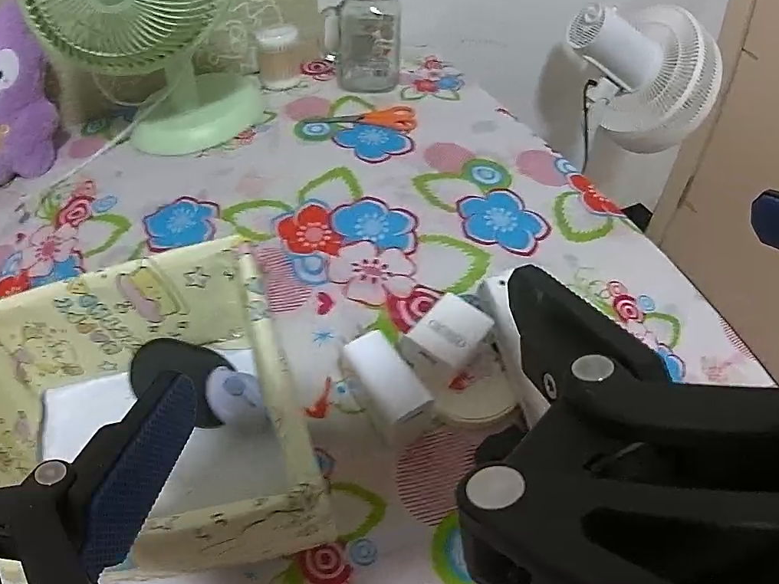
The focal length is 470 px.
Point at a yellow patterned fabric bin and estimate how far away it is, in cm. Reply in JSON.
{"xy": [81, 328], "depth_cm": 24.2}
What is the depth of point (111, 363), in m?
0.269
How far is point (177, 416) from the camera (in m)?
0.099
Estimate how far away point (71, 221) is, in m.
0.409
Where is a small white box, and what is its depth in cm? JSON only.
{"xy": [448, 335], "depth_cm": 28.4}
